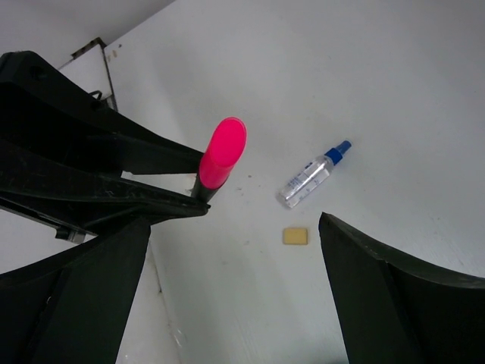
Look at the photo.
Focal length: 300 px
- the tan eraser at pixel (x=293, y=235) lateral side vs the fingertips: right
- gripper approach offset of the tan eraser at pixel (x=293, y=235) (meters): 0.14
